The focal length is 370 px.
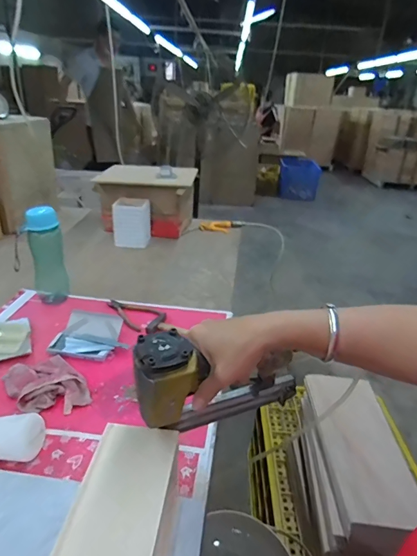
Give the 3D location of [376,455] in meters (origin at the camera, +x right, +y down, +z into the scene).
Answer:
(0.310, 0.329, 0.689)

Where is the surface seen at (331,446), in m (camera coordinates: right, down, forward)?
(0.229, 0.314, 0.692)

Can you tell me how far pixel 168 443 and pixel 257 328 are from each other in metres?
0.174

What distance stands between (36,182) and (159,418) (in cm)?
130.0

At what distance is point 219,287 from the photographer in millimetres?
1063

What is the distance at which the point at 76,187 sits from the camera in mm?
2506

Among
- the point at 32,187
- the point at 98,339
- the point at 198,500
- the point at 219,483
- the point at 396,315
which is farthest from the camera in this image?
the point at 32,187

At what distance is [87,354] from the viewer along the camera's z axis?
2.536 feet

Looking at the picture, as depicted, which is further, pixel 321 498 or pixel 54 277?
pixel 54 277

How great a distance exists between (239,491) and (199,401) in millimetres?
992

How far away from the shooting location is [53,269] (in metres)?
0.931

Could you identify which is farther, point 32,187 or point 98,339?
point 32,187

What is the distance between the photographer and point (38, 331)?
2.727 ft

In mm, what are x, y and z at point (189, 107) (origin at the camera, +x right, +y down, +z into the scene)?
(-109, -974, 2130)

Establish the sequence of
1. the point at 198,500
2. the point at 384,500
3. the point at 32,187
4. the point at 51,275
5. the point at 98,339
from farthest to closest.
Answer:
1. the point at 32,187
2. the point at 51,275
3. the point at 98,339
4. the point at 384,500
5. the point at 198,500

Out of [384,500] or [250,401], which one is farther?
[384,500]

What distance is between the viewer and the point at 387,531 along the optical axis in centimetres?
55.7

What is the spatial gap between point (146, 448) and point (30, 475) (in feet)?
0.710

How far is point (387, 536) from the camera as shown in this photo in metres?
0.557

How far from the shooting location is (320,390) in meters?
0.798

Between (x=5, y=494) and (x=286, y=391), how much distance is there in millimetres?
399

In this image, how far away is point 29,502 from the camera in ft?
1.587

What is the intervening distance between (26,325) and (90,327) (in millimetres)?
144
